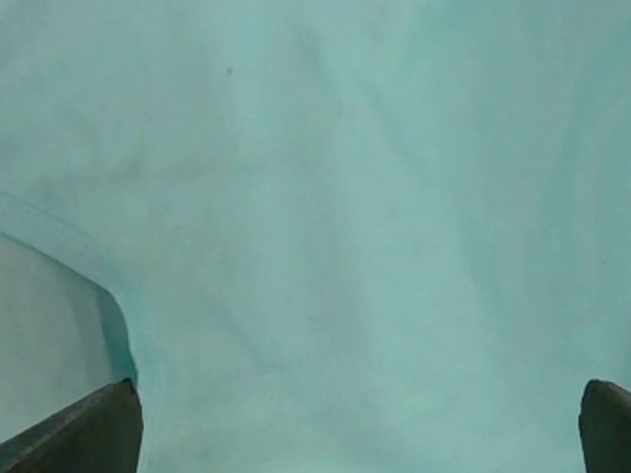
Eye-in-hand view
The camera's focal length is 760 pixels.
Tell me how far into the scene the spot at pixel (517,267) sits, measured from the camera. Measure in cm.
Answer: The distance from the camera to the spot at pixel (517,267) is 39.9 centimetres.
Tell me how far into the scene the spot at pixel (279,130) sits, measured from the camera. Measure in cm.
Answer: The distance from the camera to the spot at pixel (279,130) is 35.7 centimetres.
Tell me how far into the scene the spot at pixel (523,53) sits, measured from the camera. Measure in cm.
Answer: The distance from the camera to the spot at pixel (523,53) is 41.5 centimetres.
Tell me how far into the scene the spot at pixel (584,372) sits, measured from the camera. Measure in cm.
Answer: The distance from the camera to the spot at pixel (584,372) is 40.6 centimetres.
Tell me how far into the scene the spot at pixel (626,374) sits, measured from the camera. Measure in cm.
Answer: The distance from the camera to the spot at pixel (626,374) is 41.7 centimetres.
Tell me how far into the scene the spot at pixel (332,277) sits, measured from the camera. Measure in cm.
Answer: The distance from the camera to the spot at pixel (332,277) is 35.8 centimetres.
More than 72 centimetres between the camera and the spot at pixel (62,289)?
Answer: no
